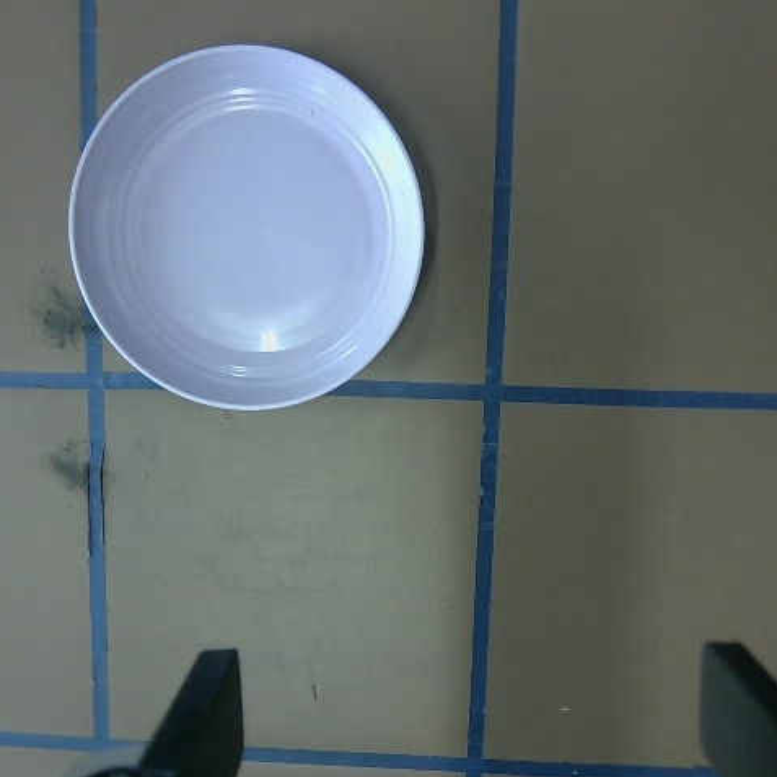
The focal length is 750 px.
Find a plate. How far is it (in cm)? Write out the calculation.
Position in the image: (248, 219)
Edges: (245, 46), (245, 408)
Size in pixels = 408 - 46 = 362 px
Actual size ~ 19.7 cm
Distance from the camera = focal length * actual size / size in pixels = 750 * 19.7 / 362 = 40.8 cm
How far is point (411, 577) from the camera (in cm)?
46.2
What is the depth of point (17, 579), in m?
0.472
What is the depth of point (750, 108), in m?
0.421
